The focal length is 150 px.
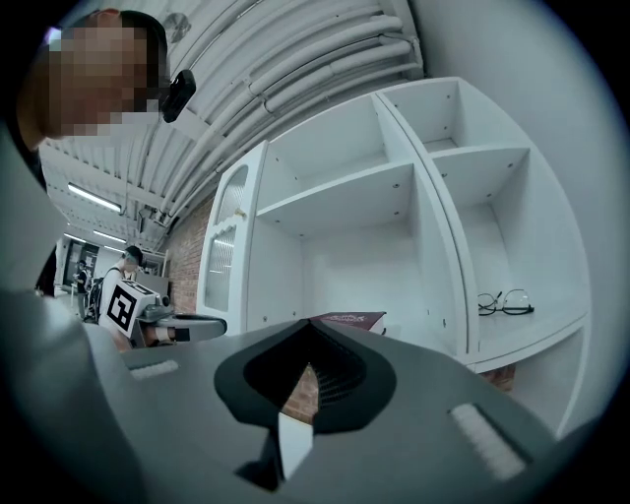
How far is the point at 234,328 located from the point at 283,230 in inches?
12.50

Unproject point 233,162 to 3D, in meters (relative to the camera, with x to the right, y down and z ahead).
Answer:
(-0.794, -0.851, 1.228)

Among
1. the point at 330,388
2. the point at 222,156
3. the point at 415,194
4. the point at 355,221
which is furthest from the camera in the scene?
the point at 222,156

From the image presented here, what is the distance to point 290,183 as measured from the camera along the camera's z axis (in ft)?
1.904

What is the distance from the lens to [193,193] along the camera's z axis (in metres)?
1.488

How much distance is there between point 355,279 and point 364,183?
285 mm

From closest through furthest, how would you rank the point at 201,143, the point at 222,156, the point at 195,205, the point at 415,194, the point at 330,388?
the point at 330,388, the point at 415,194, the point at 201,143, the point at 222,156, the point at 195,205

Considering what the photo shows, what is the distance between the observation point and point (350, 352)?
0.203 ft

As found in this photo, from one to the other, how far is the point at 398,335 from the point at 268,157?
71.2 centimetres

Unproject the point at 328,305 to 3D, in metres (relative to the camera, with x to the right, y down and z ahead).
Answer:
(0.043, 0.183, 0.471)

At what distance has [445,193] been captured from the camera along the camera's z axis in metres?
0.181

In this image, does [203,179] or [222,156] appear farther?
[203,179]

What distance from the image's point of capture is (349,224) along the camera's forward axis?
0.461 m

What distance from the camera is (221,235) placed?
1.488 feet

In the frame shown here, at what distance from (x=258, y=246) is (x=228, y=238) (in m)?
0.128

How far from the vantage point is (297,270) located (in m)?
0.524

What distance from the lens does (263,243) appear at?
15.66 inches

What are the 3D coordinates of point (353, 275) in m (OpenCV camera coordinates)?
(0.122, 0.080, 0.457)

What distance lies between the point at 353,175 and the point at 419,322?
1.334ft

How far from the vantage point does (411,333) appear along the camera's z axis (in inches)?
13.21

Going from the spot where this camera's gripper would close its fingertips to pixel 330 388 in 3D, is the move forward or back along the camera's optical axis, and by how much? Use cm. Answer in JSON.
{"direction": "back", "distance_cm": 3.5}

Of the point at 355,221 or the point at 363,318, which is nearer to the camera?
the point at 363,318

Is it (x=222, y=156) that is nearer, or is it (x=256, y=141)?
(x=256, y=141)

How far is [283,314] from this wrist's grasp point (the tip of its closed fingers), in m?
0.352

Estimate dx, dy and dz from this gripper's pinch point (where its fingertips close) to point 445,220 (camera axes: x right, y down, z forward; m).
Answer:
(0.198, -0.097, 0.068)

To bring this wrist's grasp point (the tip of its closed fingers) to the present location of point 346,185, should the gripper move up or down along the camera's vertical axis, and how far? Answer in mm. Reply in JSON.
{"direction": "up", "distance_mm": 183}

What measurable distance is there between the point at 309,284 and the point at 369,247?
243 millimetres
